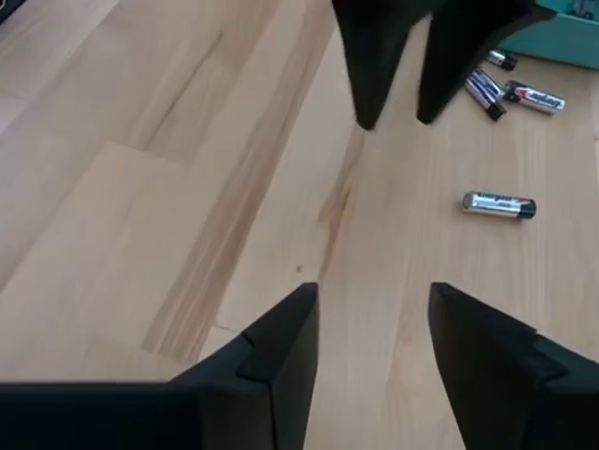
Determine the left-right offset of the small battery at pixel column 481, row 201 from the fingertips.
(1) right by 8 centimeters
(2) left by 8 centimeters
1
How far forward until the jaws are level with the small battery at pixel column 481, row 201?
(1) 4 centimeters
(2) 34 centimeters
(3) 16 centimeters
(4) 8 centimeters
3
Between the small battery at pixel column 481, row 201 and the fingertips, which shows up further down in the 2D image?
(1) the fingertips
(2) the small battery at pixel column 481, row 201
1
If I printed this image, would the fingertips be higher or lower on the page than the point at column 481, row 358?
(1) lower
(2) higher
2
